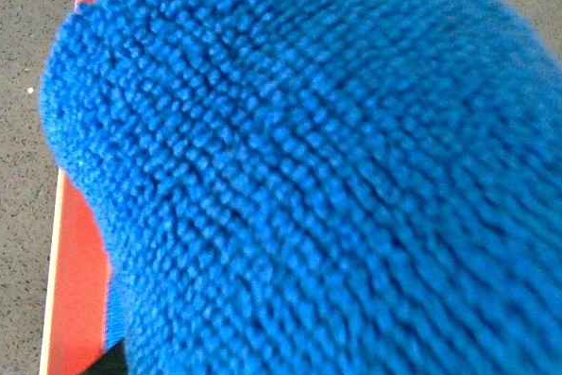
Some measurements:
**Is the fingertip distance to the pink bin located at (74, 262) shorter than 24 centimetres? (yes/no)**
yes

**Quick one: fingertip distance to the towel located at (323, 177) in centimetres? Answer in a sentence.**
The Euclidean distance from the gripper fingertips to the towel located at (323, 177) is 4.4 centimetres.

